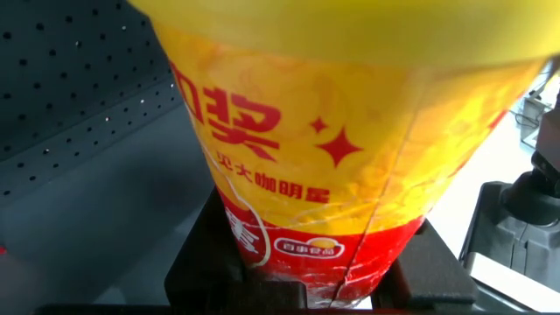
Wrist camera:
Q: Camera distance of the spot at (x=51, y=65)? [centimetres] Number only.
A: 26
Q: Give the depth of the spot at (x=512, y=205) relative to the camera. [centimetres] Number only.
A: 52
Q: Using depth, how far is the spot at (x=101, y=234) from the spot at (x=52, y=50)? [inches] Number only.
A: 7
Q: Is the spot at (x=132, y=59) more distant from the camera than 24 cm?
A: yes
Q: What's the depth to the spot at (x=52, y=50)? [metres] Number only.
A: 0.26
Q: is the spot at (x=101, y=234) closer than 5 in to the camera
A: no
